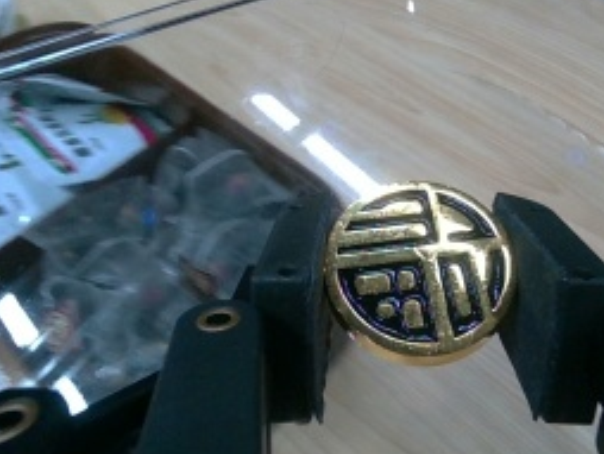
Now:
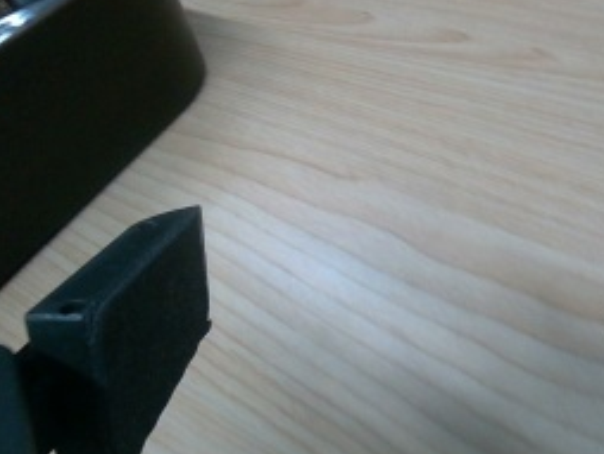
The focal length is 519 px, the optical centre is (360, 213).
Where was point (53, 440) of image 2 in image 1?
on the gripper
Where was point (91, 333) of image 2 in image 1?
on the gripper
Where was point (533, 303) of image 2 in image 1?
out of view
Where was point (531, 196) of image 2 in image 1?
out of view
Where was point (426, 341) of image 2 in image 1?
out of view
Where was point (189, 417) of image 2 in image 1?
out of view
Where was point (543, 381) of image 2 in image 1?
out of view
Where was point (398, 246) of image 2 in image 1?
out of view
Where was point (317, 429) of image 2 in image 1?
out of view
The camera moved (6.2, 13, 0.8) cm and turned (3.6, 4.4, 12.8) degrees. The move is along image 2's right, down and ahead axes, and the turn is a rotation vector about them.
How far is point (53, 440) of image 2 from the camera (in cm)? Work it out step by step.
In image 1: it moves with the camera, so can't triangulate
Depth ≈ 6.5 cm
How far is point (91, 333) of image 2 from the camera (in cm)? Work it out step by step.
In image 1: it moves with the camera, so can't triangulate
Depth ≈ 6.2 cm
